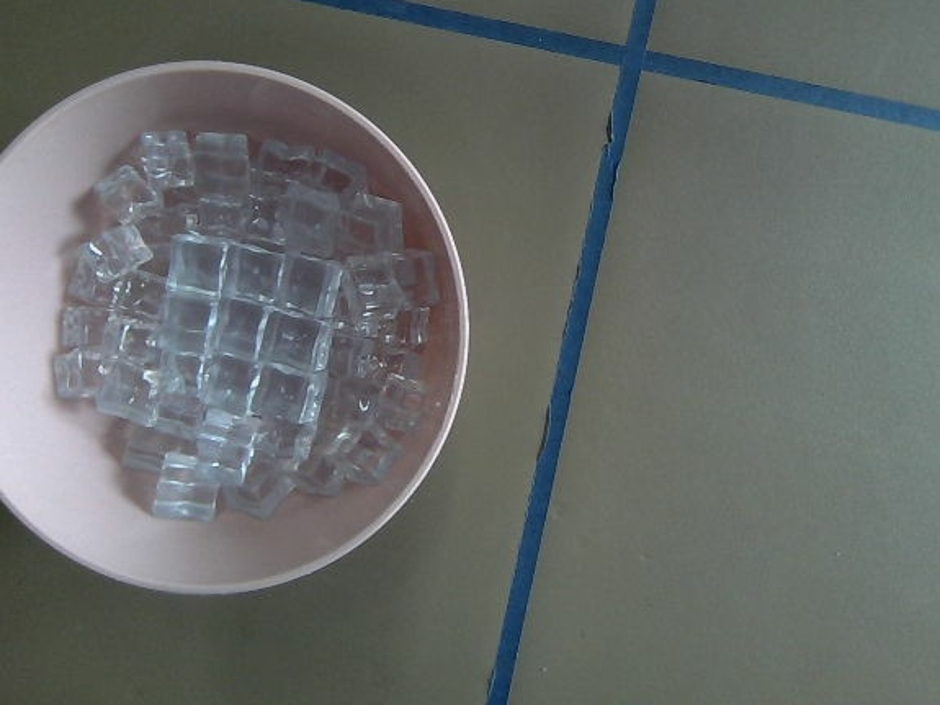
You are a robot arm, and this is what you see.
distance camera to the pink bowl at (67, 488) (metres): 0.314
the ice at (125, 193) grip opening (metres): 0.022
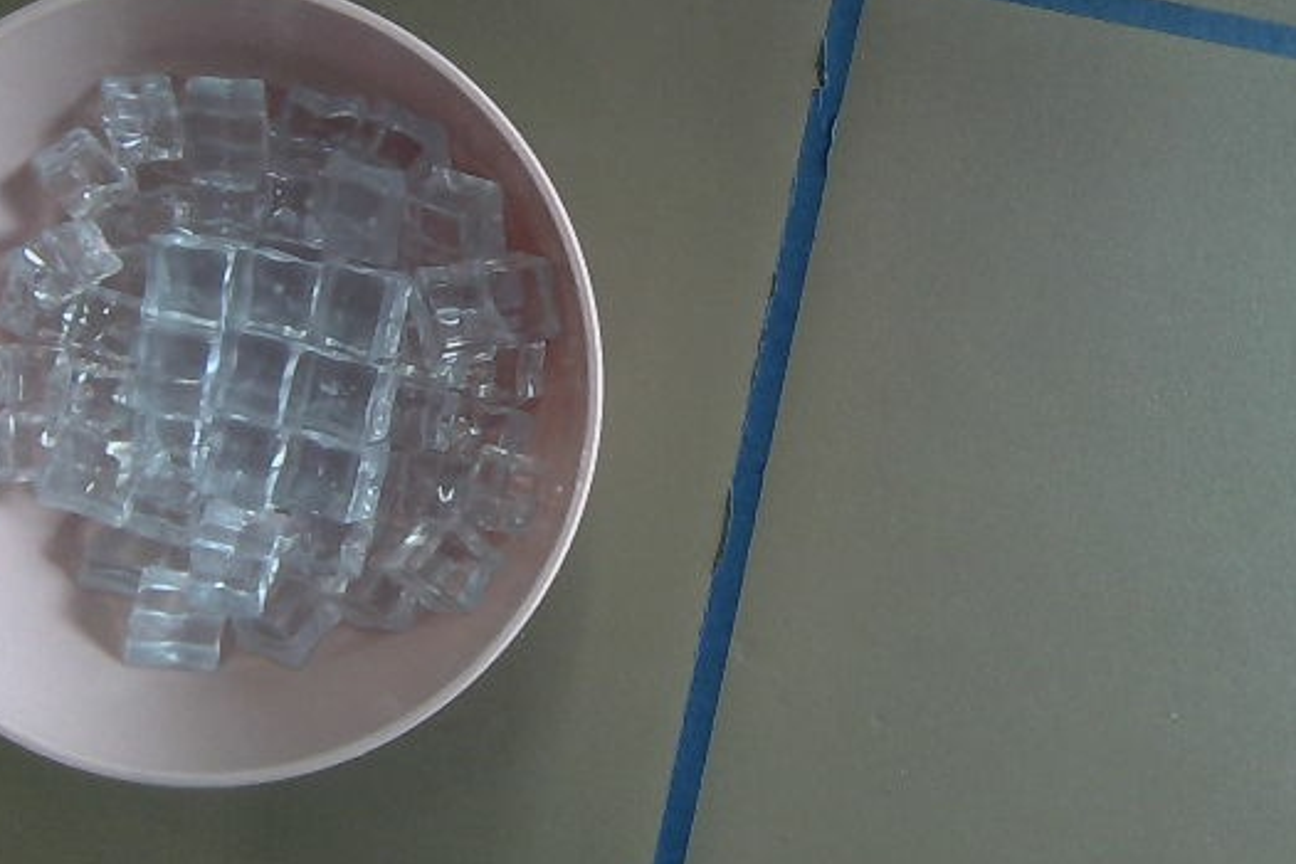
distance camera to the large pink bowl at (6, 638) (metres): 0.310
